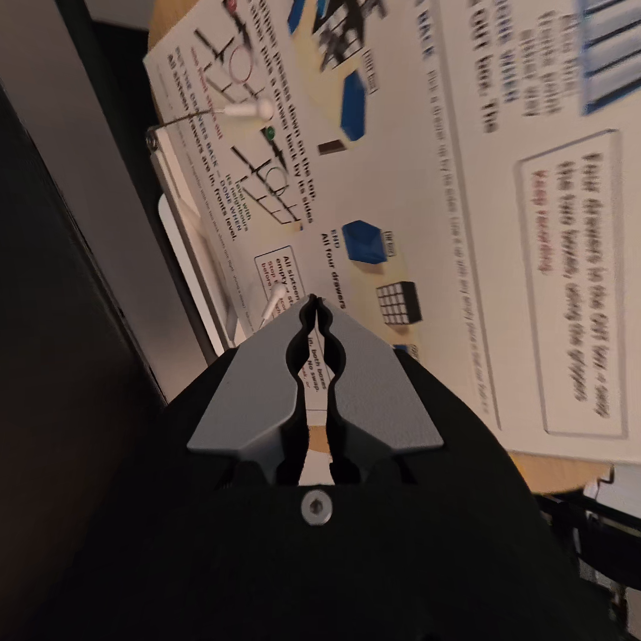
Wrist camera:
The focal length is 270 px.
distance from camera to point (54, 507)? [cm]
10.4
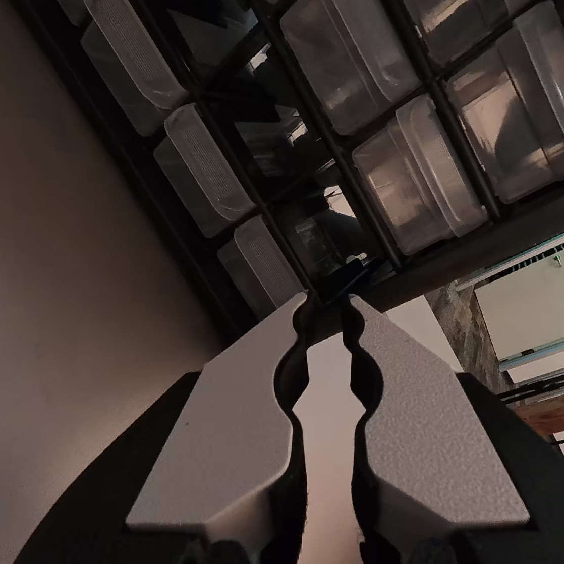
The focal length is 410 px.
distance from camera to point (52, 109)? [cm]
22.8
